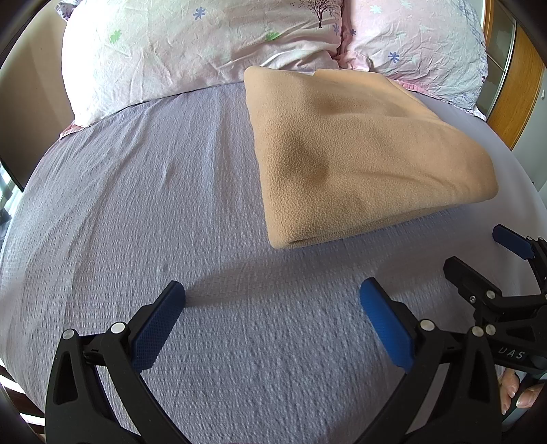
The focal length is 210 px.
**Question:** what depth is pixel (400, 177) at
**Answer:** 11.5 centimeters

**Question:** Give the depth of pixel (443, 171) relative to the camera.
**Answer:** 11.4 centimeters

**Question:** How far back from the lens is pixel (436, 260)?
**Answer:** 11.9 centimeters

